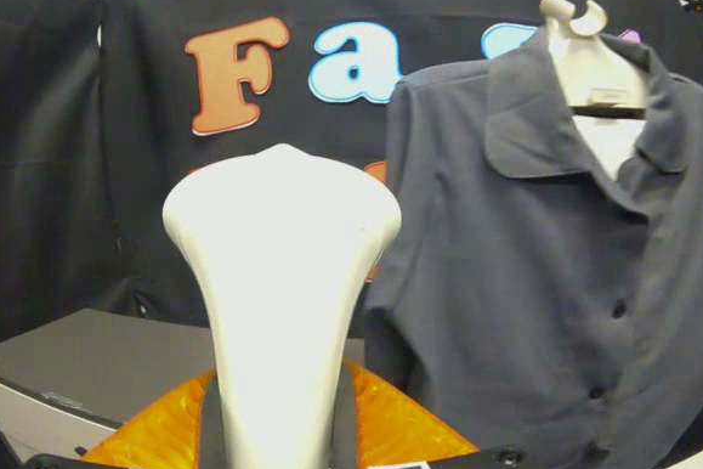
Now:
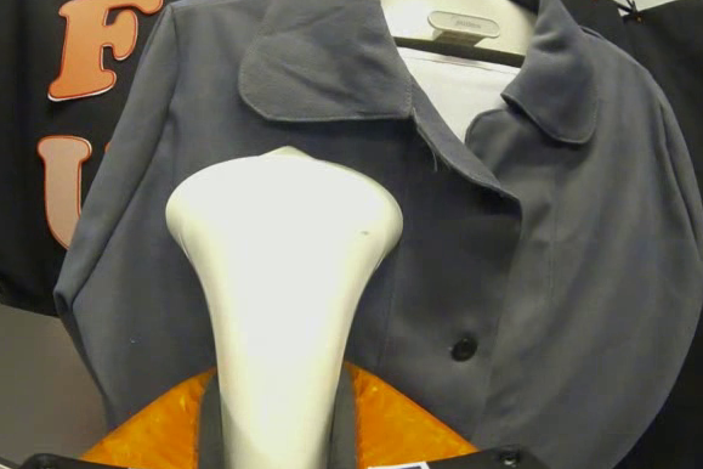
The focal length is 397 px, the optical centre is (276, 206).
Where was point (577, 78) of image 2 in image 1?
[676, 126]
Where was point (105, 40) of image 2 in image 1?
[240, 75]
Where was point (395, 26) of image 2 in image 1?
[570, 102]
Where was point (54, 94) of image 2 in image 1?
[198, 129]
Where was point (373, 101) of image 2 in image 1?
[569, 162]
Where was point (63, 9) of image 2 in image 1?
[189, 45]
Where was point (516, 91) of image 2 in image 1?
[642, 143]
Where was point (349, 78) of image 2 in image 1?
[553, 147]
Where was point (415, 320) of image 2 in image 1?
[592, 292]
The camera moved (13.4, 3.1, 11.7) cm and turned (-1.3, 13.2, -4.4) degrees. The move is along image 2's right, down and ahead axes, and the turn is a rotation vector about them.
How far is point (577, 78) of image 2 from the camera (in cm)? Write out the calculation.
In image 1: (676, 126)
Lens distortion: too large to triangulate
Estimated depth: about 20.0 cm
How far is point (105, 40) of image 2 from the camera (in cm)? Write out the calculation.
In image 1: (240, 75)
Lens distortion: too large to triangulate
Estimated depth: about 85.0 cm
